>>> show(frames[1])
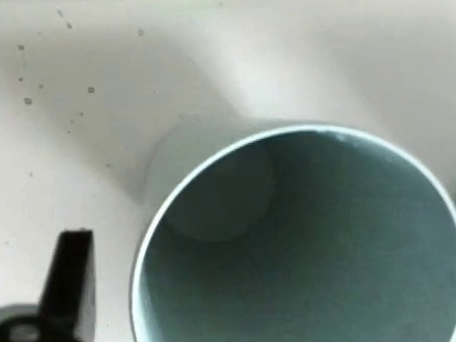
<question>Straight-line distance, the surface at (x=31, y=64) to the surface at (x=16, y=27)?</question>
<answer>approx. 1.6 cm</answer>
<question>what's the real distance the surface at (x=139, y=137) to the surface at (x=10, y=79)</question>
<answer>approx. 5.6 cm</answer>
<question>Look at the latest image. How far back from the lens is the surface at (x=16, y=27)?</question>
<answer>approx. 28.3 cm</answer>
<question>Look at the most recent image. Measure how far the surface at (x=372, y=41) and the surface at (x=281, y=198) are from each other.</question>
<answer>approx. 7.5 cm</answer>
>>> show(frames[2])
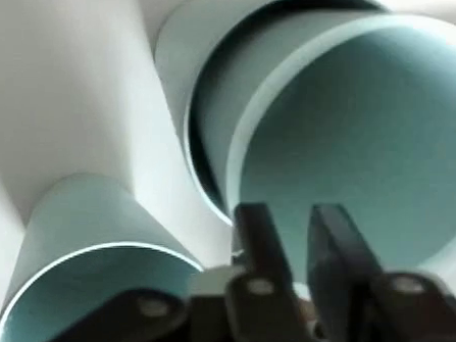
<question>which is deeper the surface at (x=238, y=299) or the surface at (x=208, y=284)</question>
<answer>the surface at (x=208, y=284)</answer>
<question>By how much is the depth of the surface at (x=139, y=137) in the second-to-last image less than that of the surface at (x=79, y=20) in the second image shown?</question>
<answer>4.6 cm</answer>
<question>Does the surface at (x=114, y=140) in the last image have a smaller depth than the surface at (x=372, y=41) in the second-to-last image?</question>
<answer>no</answer>
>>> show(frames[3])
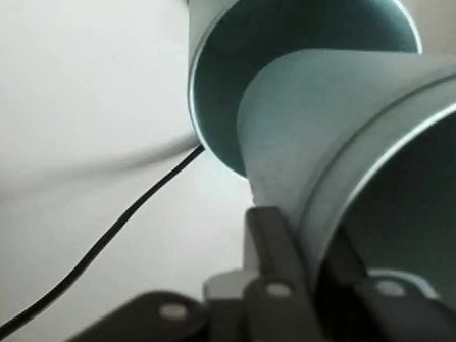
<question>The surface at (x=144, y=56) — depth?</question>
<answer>approx. 40.1 cm</answer>
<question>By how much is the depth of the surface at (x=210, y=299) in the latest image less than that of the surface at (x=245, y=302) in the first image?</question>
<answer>13.8 cm</answer>
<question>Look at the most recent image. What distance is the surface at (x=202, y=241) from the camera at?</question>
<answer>approx. 46.5 cm</answer>
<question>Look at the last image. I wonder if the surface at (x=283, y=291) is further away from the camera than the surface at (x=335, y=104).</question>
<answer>no</answer>
